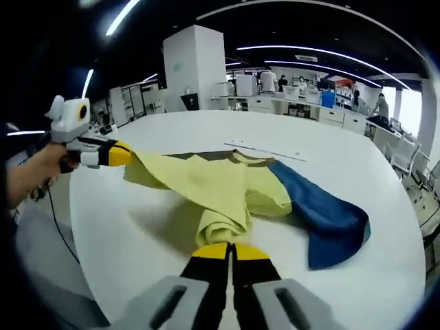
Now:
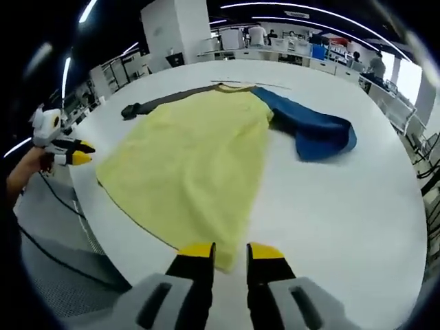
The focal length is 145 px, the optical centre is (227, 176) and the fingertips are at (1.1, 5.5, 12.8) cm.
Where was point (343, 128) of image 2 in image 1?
[359, 224]
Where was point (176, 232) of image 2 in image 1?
out of view
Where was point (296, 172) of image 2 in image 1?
[306, 280]
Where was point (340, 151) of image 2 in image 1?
[354, 253]
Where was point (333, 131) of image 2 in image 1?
[349, 230]
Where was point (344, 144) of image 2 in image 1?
[359, 245]
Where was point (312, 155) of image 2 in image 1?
[324, 260]
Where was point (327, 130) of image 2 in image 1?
[344, 230]
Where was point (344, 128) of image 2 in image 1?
[360, 222]
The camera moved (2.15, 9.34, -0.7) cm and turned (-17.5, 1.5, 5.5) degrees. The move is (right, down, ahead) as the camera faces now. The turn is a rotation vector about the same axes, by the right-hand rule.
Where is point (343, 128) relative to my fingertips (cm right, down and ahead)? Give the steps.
Match in image 1: (359, 224)
Lens distortion: too large to triangulate
Estimated depth: about 19.2 cm
Right of the camera: about 21.1 cm
Down from the camera: about -8.7 cm
From the fingertips = (right, down, depth) - fingertips = (21.1, -8.7, 19.2) - (1.1, 5.5, 12.8) = (20.0, -14.2, 6.4) cm
Is that point where the fingertips would close? no
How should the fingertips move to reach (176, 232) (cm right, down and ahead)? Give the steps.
Match in image 1: out of view, so can't triangulate
Estimated depth: about 14.7 cm
Right of the camera: about -5.8 cm
Down from the camera: about 6.3 cm
From the fingertips = (right, down, depth) - fingertips = (-5.8, 6.3, 14.7) - (1.1, 5.5, 12.8) = (-6.9, 0.8, 1.9) cm
Is that point where the fingertips would close? no
